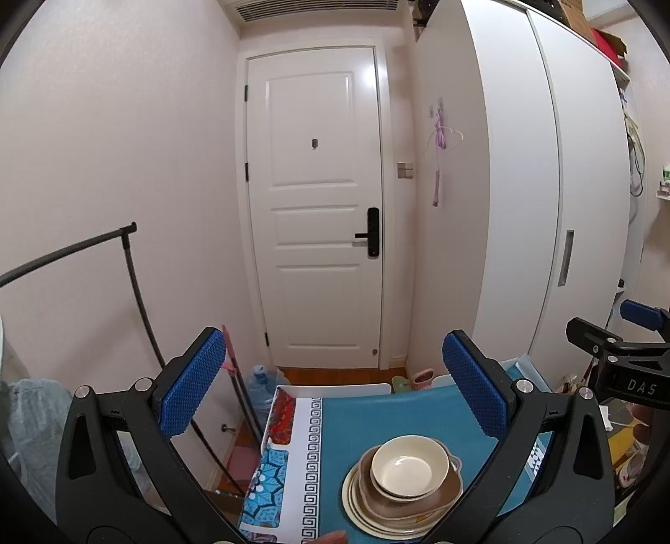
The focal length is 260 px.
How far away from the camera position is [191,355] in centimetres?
8.3

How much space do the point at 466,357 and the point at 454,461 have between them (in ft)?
1.741

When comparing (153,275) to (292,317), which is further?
(292,317)

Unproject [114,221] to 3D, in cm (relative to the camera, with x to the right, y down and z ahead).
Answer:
(-58.9, -13.3, 49.5)

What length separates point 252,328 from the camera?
146.4cm

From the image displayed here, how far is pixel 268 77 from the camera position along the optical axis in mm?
1082

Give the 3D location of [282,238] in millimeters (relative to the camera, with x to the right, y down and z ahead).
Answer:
(-276, -173, 1361)

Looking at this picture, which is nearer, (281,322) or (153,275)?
(153,275)

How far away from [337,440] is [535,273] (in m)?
0.796

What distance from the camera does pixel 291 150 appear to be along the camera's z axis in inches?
48.01

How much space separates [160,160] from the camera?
0.654 meters

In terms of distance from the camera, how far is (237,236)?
1.308 metres

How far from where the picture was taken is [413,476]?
0.323 m

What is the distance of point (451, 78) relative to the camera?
63.4cm

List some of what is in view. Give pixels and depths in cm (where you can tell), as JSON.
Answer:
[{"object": "brown dish", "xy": [444, 494]}, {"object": "water bottle", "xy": [260, 385]}, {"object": "cream bowl", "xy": [404, 465], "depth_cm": 34.5}, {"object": "black clothes rail", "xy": [131, 270], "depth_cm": 49.3}, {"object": "white door", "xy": [318, 217], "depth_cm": 132.8}, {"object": "teal tablecloth", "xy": [377, 423], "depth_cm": 54.0}]

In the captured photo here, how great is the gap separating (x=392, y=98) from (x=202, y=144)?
968 millimetres

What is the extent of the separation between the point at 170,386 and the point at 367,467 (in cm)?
43.6

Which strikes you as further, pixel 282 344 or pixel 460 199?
pixel 282 344
